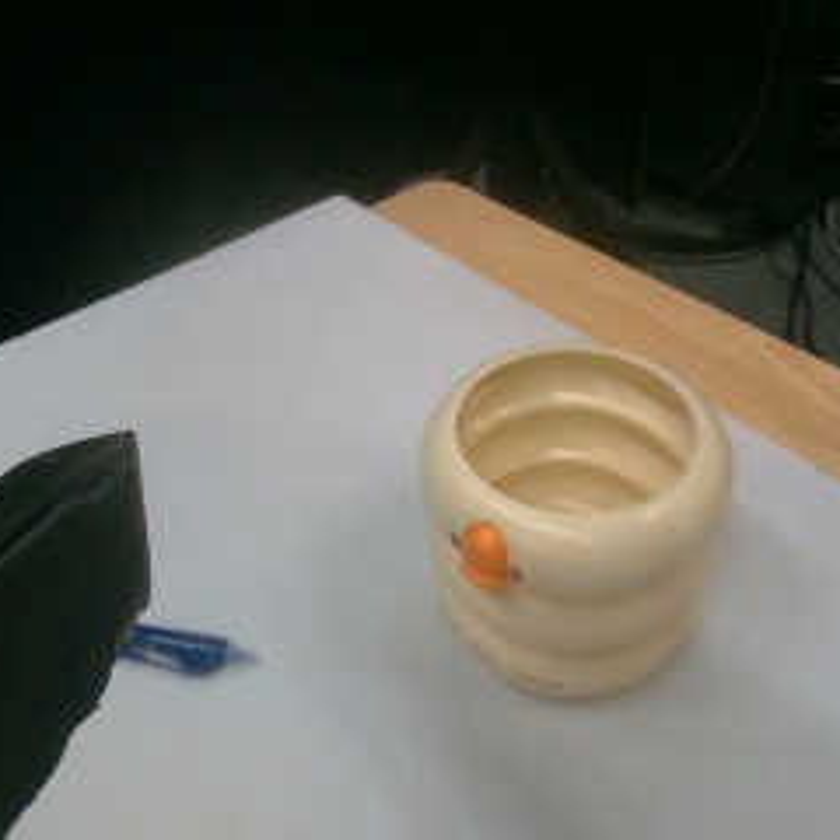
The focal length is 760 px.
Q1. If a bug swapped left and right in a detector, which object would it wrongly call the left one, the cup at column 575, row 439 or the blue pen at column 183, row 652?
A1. The cup.

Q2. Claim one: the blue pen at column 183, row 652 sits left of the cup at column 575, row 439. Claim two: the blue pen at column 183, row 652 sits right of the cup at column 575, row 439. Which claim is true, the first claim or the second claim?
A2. The first claim.

